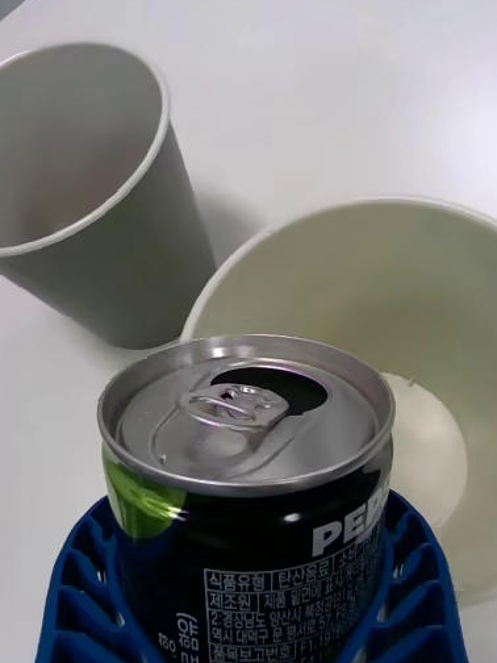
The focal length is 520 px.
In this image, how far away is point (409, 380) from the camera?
0.47 metres

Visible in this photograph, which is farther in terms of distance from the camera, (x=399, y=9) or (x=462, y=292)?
(x=399, y=9)

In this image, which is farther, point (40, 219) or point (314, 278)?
point (40, 219)

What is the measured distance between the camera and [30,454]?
51.6cm

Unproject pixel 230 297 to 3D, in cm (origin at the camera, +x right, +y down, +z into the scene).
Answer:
(-1.0, -2.0, 30.2)

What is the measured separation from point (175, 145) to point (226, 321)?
0.536 ft

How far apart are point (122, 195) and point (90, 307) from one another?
127 mm

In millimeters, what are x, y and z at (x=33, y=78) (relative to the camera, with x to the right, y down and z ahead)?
(-182, -215, 429)

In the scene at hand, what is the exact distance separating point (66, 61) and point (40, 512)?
15.95 inches

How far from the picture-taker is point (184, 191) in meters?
0.42

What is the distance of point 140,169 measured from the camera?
337 millimetres

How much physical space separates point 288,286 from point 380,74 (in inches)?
17.13

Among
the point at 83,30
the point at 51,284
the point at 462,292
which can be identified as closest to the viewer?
the point at 462,292

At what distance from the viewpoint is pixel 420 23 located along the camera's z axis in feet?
2.14

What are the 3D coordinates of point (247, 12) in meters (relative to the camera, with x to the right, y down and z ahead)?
(-0.001, -0.460, 0.728)

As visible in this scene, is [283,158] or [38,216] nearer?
[38,216]

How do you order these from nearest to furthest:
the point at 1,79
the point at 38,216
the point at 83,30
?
the point at 1,79
the point at 38,216
the point at 83,30

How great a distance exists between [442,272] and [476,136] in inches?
13.02

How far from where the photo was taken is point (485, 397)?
1.246 ft

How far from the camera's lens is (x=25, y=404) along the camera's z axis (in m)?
0.54

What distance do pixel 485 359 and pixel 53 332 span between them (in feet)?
1.44

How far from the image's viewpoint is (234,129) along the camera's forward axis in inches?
25.24

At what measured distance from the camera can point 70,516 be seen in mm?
482
